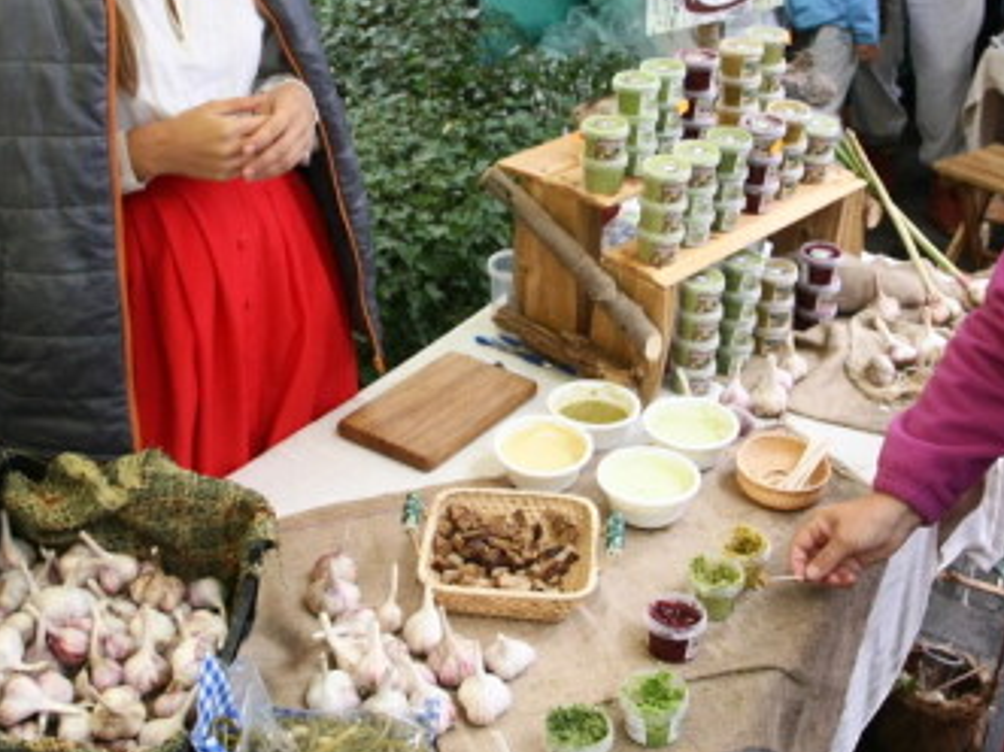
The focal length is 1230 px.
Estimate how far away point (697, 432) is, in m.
2.33
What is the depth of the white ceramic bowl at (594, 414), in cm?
233.6
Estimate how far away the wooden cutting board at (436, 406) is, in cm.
232.2
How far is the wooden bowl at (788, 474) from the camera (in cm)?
222.3
